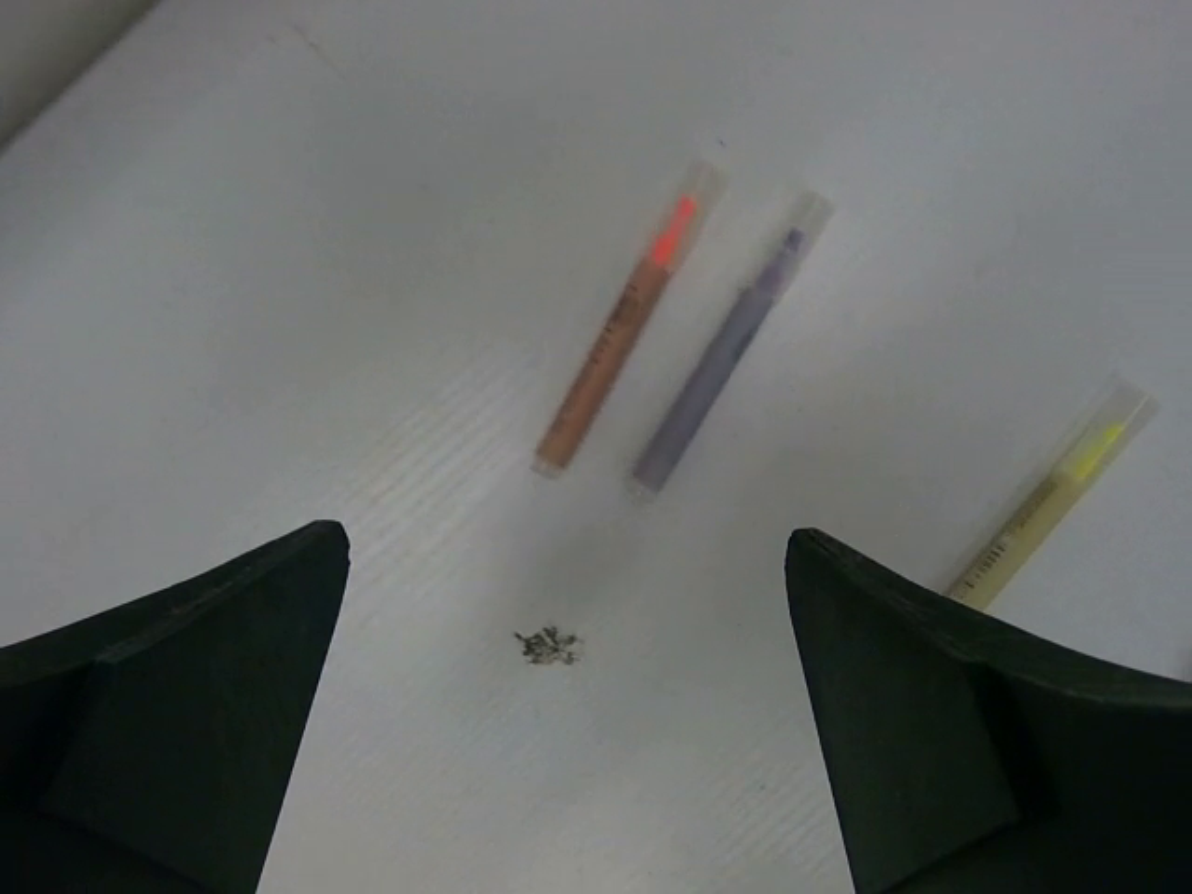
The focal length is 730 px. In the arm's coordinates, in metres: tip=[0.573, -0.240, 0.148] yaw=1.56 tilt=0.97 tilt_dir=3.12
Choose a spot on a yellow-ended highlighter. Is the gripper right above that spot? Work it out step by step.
Yellow-ended highlighter: pixel (1127, 408)
Where the gripper would land: (566, 534)
Error right in the image ≈ 0.197 m
Error up in the image ≈ 0.045 m
Image right, in the arm's axes = (cos(yaw), sin(yaw)) = (cos(1.56), sin(1.56)) = (0.011, 1.000)
Image up, in the arm's axes = (-sin(yaw), cos(yaw)) = (-1.000, 0.011)
Move = error right × image right + error up × image up = 0.197 × (0.011, 1.000) + 0.045 × (-1.000, 0.011) = (-0.043, 0.197) m
New position = tip + move = (0.573, -0.240) + (-0.043, 0.197) = (0.530, -0.043) m
Distance to move = √((-0.043)² + 0.197²) = 0.202 m
Lined up (within 0.02 m)? 0.202 ≥ 0.02, so no
